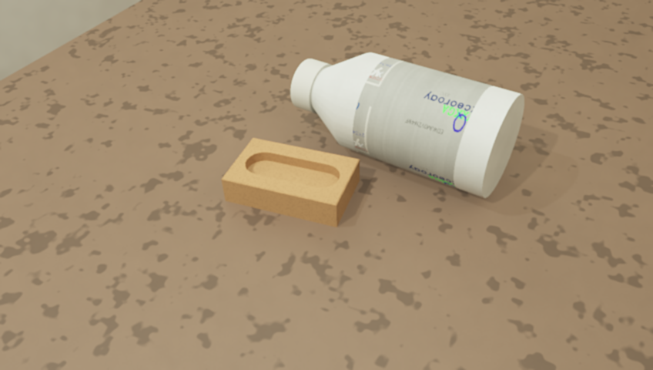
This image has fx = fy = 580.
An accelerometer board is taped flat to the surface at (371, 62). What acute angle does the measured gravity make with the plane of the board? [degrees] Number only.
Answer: 87
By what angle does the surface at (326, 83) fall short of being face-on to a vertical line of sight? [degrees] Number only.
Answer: 52
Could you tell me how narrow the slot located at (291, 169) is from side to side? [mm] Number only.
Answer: 19
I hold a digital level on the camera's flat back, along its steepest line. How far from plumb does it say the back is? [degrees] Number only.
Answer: 41
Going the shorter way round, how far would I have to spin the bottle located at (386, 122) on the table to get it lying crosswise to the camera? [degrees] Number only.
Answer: 33
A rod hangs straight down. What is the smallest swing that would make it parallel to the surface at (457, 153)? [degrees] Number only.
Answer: 17
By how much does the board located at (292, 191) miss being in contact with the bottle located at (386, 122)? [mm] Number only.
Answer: 7
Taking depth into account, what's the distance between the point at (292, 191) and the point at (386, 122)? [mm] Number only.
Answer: 60
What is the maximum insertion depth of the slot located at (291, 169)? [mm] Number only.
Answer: 6
